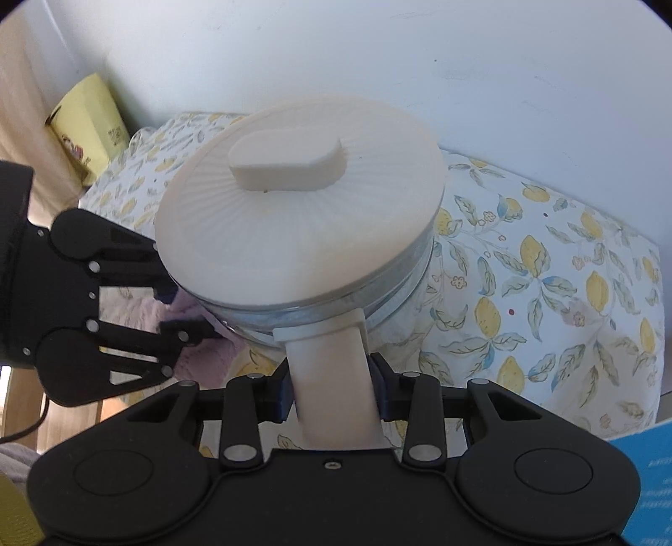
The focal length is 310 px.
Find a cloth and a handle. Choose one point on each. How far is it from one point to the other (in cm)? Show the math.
Cloth: at (202, 361), depth ≈ 20.8 cm
Handle: at (328, 353), depth ≈ 10.6 cm
Gap in the image plane ≈ 9.6 cm
Depth gap = 20.8 − 10.6 = 10.2 cm
Distance = √(gap in the image plane² + depth gap²) = √(9.6² + 10.2²) = 14.0 cm
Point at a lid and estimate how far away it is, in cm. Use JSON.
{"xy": [294, 223], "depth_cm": 11.1}
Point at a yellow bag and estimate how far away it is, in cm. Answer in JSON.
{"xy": [88, 126], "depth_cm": 57.4}
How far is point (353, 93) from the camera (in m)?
0.387
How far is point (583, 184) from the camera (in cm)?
29.2
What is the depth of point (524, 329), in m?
0.254
